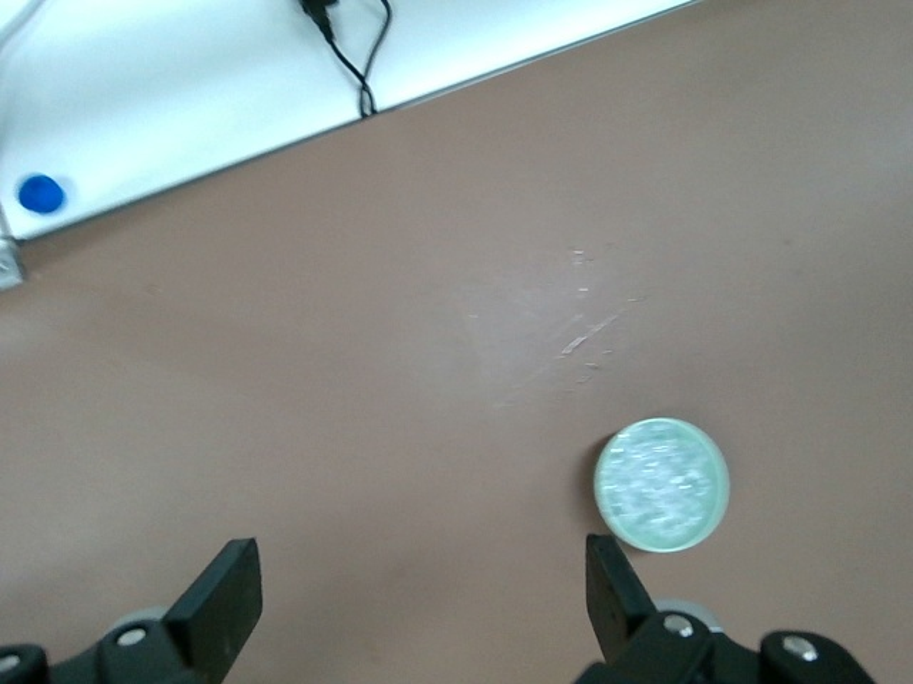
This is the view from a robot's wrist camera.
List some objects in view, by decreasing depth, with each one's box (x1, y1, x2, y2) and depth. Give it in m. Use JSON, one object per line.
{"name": "white board", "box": [0, 0, 689, 239], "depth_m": 0.607}
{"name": "blue round magnet", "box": [19, 174, 66, 214], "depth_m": 0.586}

